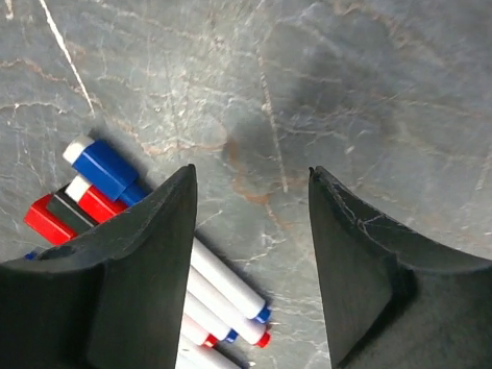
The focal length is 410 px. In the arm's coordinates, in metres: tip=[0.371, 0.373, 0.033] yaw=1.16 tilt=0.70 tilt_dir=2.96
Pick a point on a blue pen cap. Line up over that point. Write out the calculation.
Blue pen cap: at (264, 314)
Spot straight below the gripper: (260, 165)
Gap right in the image ≈ 0.002 m
Gap up in the image ≈ -0.071 m
Image right, in the arm's axes = (cos(yaw), sin(yaw)) = (cos(1.16), sin(1.16)) = (0.399, 0.917)
Image up, in the arm's axes = (-sin(yaw), cos(yaw)) = (-0.917, 0.399)
Move = gap right × image right + gap up × image up = 0.002 × (0.399, 0.917) + (-0.071) × (-0.917, 0.399) = (0.066, -0.026) m
Target = tip + move = (0.371, 0.373) + (0.066, -0.026) = (0.437, 0.347) m
Length of the move = √(0.066² + (-0.026)²) = 0.071 m
Lined up before moving (within 0.02 m)? 0.071 ≥ 0.02, so no
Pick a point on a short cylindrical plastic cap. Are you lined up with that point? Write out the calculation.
Short cylindrical plastic cap: at (76, 147)
Spot straight below the gripper: (260, 165)
Gap right in the image ≈ -0.080 m
Gap up in the image ≈ 0.006 m
Image right, in the arm's axes = (cos(yaw), sin(yaw)) = (cos(1.16), sin(1.16)) = (0.399, 0.917)
Image up, in the arm's axes = (-sin(yaw), cos(yaw)) = (-0.917, 0.399)
Move = gap right × image right + gap up × image up = -0.080 × (0.399, 0.917) + 0.006 × (-0.917, 0.399) = (-0.037, -0.071) m
Target = tip + move = (0.371, 0.373) + (-0.037, -0.071) = (0.334, 0.302) m
Length of the move = √((-0.037)² + (-0.071)²) = 0.080 m
Lined up (within 0.02 m)? 0.080 ≥ 0.02, so no
